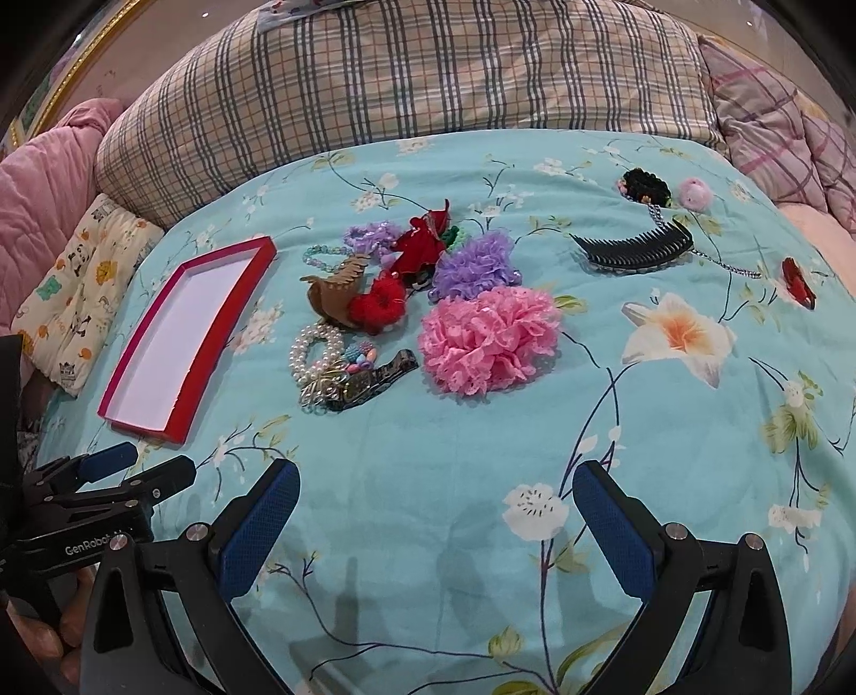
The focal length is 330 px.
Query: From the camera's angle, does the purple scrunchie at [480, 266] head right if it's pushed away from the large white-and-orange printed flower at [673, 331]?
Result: No
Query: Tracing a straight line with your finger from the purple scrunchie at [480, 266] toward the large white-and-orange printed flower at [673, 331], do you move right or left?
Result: Right
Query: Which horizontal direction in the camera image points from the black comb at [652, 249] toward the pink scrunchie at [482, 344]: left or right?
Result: Left
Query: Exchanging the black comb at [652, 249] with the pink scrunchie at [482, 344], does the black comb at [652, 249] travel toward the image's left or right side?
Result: Left
